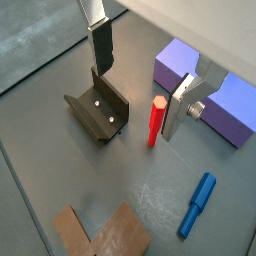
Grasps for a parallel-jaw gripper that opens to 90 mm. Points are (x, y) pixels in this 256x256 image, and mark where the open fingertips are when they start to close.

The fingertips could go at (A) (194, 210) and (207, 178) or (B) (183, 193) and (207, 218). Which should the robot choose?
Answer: B

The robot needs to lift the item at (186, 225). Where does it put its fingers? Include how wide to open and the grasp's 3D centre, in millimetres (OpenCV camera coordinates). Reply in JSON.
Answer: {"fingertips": [[184, 193], [206, 217]], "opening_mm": 44, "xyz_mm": [126, 104, 277]}

